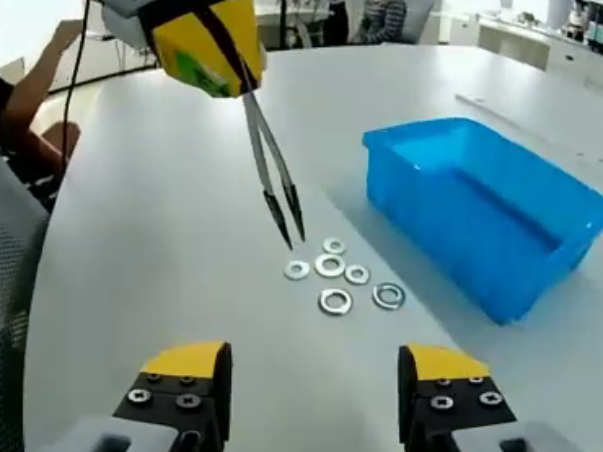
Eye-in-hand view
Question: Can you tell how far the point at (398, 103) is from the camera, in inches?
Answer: Around 17.9 inches

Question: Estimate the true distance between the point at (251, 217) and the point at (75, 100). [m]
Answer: Around 4.038 meters

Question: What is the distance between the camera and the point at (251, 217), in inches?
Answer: Around 10.0 inches

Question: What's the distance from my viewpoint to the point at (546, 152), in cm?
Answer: Around 33.9 centimeters

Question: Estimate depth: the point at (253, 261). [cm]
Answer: Around 21.8 centimeters

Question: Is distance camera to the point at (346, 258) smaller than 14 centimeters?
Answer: No

